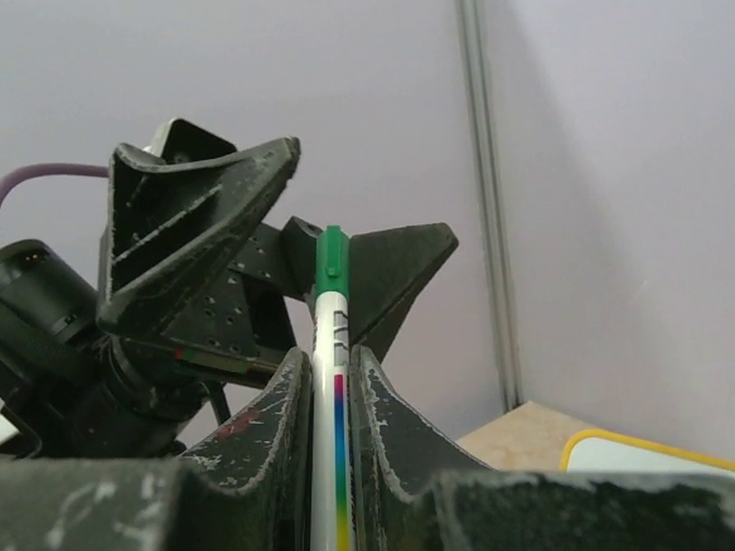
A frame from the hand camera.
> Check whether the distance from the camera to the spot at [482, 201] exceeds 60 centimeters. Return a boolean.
true
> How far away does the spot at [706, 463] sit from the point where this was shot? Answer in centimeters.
It's 38.6 centimeters away.
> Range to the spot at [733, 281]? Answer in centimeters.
67.4 centimeters or so.
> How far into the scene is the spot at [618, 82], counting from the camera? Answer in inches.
Somewhere near 28.7 inches.
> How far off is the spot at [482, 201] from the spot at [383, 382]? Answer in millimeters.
The distance is about 879 millimeters.
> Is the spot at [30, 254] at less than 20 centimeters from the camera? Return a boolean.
false
